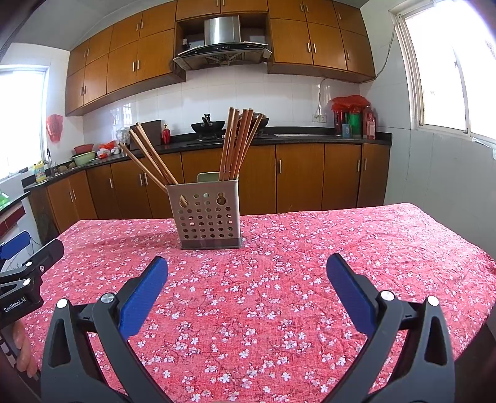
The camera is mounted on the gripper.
The breadth of the perforated grey utensil holder is about 5in.
Measured point to point, the perforated grey utensil holder at pixel [207, 223] and the wooden chopstick at pixel [229, 122] are 8in apart.
